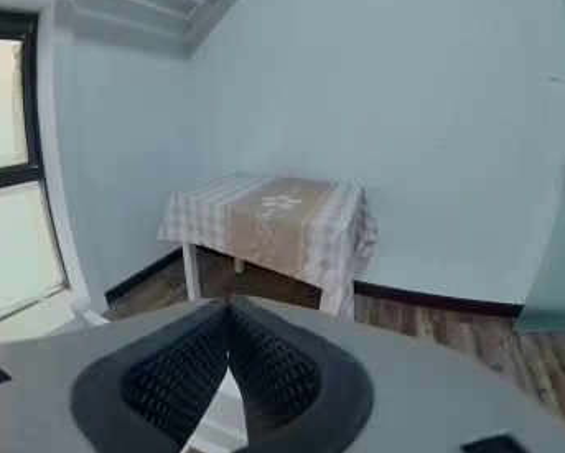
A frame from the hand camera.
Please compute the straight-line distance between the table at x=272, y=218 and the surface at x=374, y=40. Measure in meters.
1.119 m

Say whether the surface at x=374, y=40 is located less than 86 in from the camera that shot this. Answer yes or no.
yes

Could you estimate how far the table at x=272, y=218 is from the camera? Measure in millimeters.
932 mm

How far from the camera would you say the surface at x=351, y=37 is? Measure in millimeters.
1138 mm

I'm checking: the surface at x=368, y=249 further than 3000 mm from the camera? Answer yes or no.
no

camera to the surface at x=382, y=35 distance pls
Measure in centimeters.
108.5 cm

